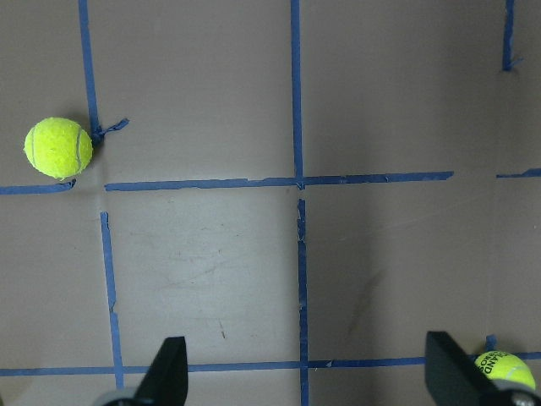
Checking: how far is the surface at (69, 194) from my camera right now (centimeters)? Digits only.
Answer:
47.2
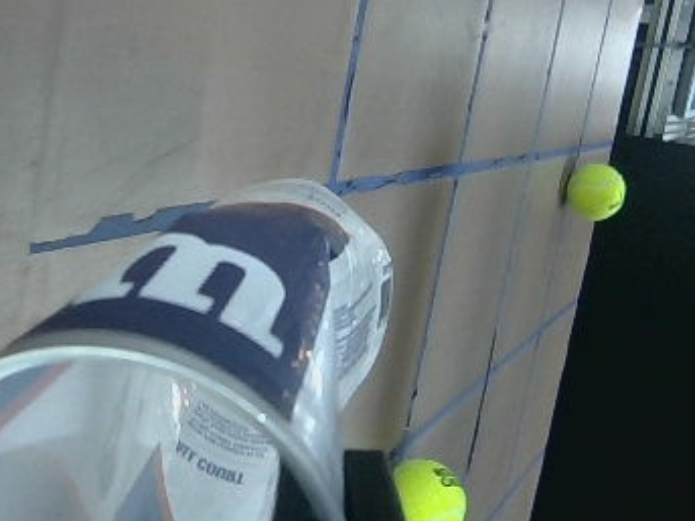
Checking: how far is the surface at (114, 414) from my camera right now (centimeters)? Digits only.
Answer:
19.1
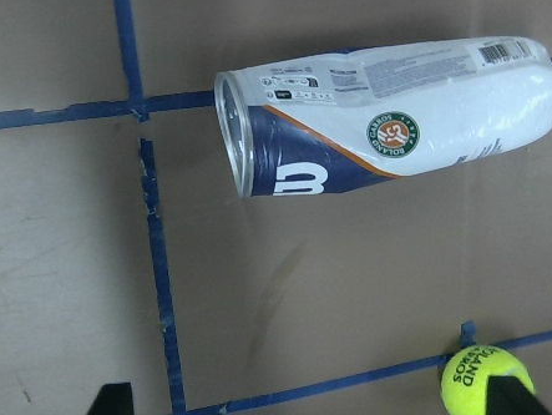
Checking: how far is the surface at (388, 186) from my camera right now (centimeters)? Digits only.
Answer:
42.8
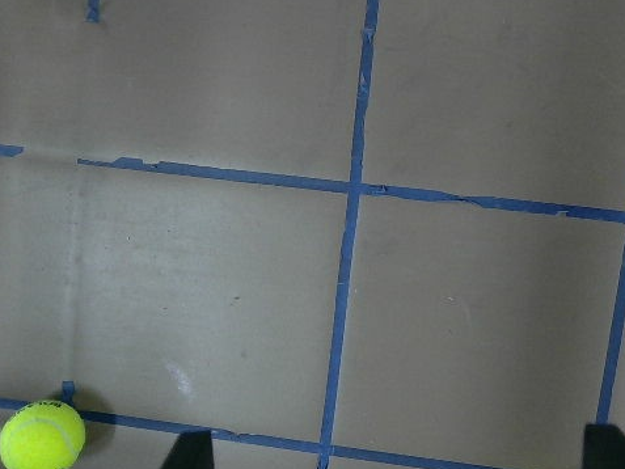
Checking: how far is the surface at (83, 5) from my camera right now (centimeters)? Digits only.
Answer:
53.7
